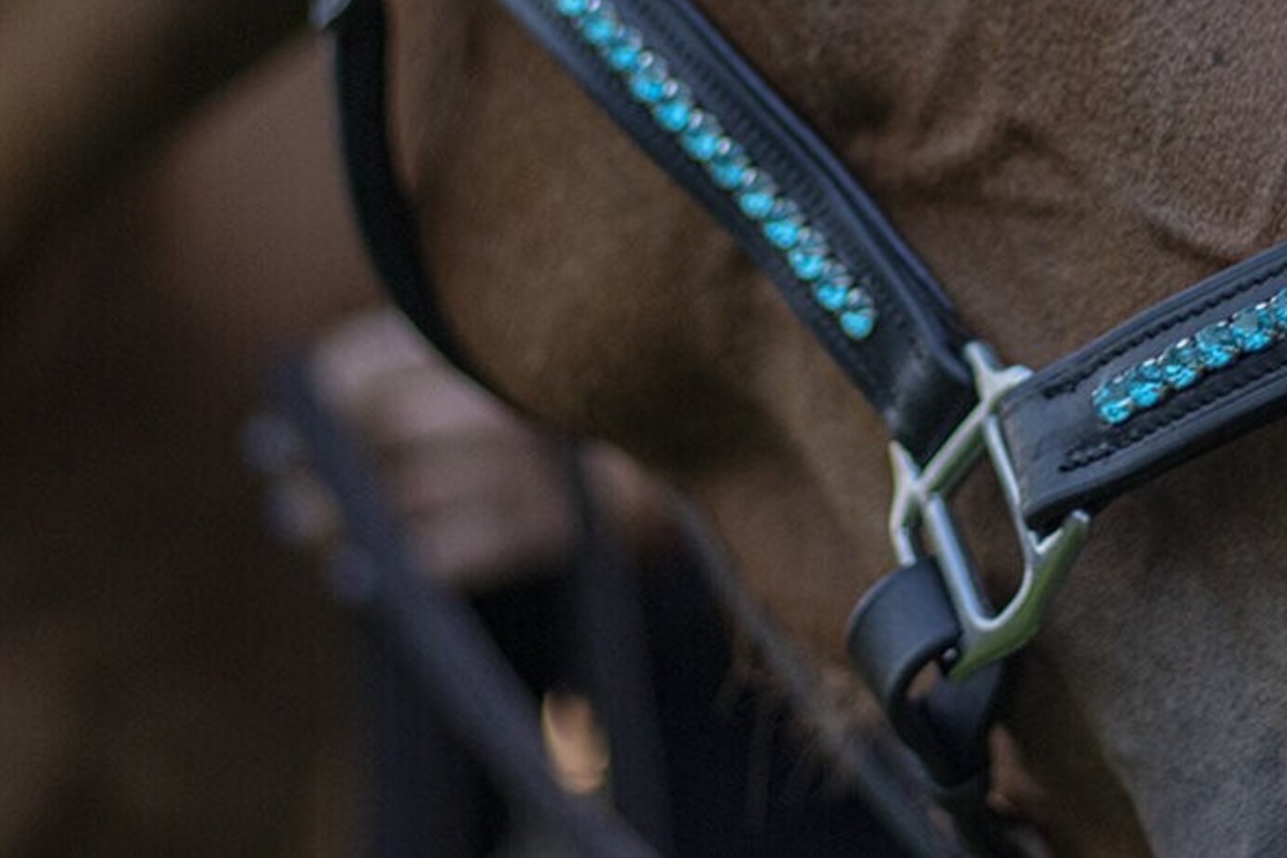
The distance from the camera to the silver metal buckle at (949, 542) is 85.0 cm.
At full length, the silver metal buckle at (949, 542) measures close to 7.4 cm.
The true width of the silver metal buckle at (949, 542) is 4.5 cm.
